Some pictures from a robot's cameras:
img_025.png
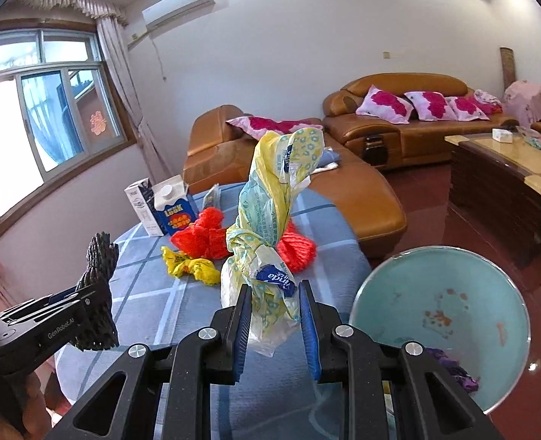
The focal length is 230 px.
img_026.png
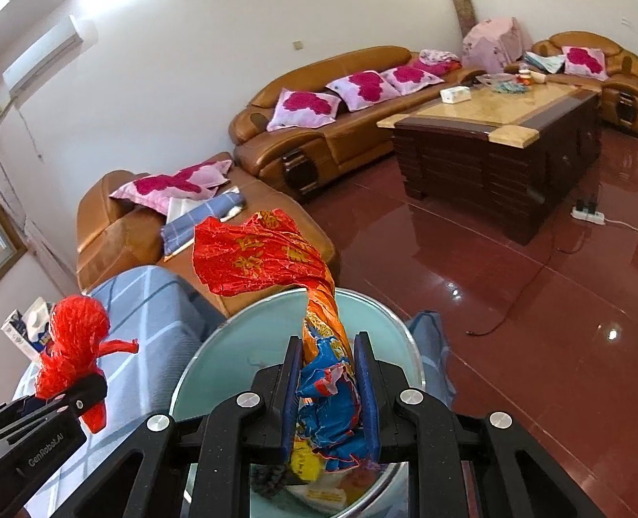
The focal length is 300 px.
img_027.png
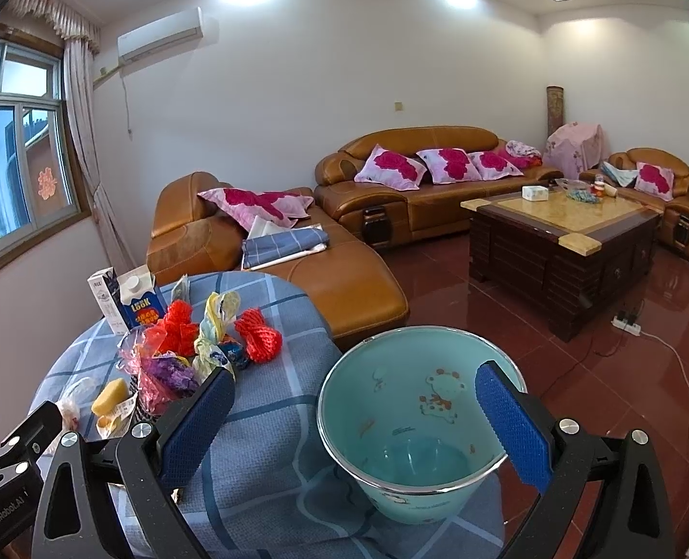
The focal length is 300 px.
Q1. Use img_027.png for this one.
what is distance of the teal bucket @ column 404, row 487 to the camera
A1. Looks like 18.8 cm.

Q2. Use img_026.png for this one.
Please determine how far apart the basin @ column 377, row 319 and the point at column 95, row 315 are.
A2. Roughly 20.4 cm.

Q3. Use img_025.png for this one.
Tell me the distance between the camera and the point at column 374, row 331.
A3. The point at column 374, row 331 sits about 27.9 cm away.

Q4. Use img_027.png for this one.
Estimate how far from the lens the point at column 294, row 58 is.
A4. 212.5 cm from the camera.

